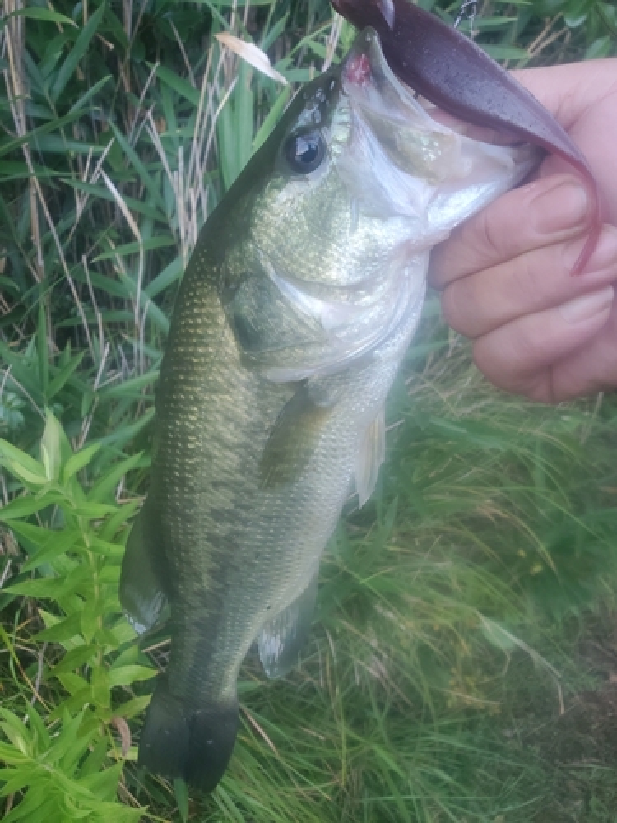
The estimated width of the green leaf near <55, 446> is 1.2 centimetres.
The green leaf near <55, 446> sits 46.0 centimetres from the camera.
